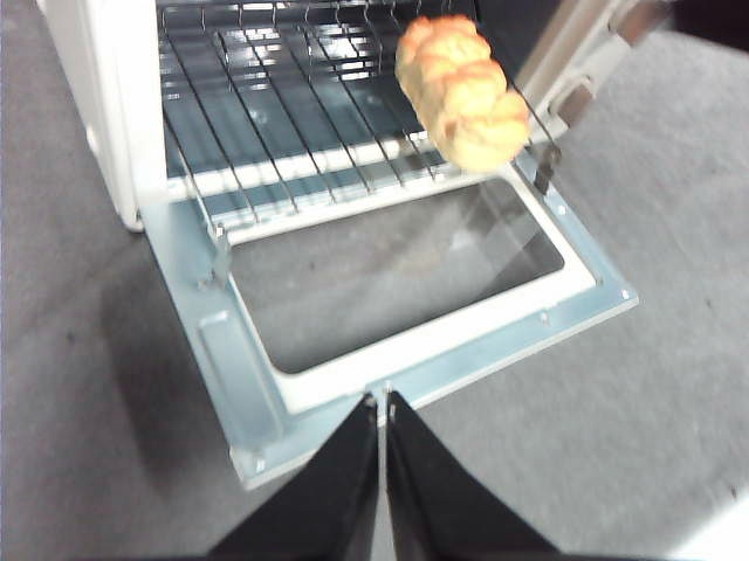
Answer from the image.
- tool tip to the bread along axis: 220 mm
- wrist-cam end effector alignment to the bread: right by 41 mm / up by 71 mm
